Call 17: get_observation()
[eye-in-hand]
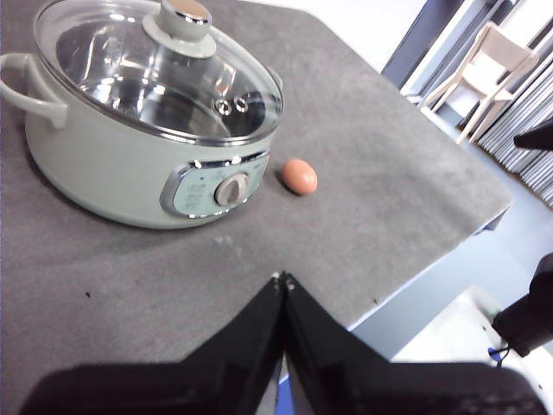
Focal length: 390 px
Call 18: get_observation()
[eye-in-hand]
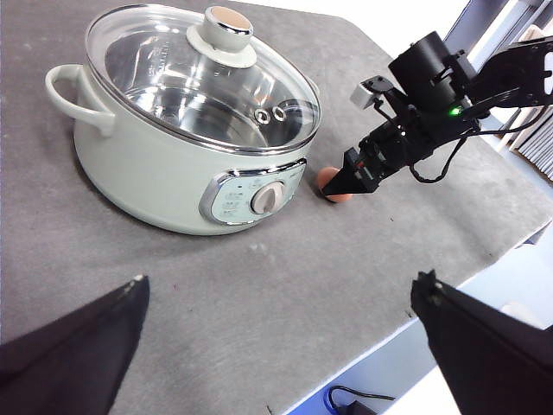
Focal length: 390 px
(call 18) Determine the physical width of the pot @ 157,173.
Approximately 24.4 centimeters.
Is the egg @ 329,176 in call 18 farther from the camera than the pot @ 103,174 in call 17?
Yep.
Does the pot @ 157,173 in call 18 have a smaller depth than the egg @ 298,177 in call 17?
Yep.
